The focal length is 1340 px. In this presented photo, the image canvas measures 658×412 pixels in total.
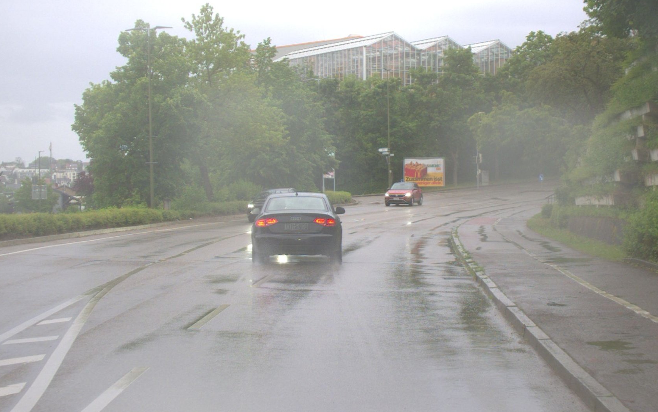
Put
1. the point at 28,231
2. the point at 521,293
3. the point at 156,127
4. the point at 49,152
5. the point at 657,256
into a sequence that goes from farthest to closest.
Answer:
the point at 156,127, the point at 28,231, the point at 49,152, the point at 657,256, the point at 521,293

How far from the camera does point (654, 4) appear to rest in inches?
1310

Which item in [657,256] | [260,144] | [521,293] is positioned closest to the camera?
[521,293]

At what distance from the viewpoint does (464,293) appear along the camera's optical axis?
1849 centimetres

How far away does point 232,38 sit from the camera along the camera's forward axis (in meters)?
63.5

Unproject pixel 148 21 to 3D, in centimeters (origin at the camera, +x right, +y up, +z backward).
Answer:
(-809, 818, -5983)

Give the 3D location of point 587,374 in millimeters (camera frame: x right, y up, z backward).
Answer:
(1885, -1218, -9813)

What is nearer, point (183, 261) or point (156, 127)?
point (183, 261)

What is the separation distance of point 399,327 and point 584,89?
4014cm

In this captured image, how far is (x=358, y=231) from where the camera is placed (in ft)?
90.6

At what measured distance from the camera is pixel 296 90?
3044 inches

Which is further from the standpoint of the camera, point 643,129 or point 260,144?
point 260,144

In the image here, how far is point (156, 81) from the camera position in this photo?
188 ft

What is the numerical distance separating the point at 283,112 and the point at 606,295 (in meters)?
52.7

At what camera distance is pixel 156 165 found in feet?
190

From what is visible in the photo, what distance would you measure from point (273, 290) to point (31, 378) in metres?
15.1

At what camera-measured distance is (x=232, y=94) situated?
65.3 metres

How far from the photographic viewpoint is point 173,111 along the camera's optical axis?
187 ft

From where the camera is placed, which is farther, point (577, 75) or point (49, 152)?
point (577, 75)

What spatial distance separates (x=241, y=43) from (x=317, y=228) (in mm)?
38874

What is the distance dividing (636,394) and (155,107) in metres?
50.1

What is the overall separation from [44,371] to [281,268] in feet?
41.6

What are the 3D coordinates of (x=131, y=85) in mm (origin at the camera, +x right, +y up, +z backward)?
(-8694, 5271, -58952)
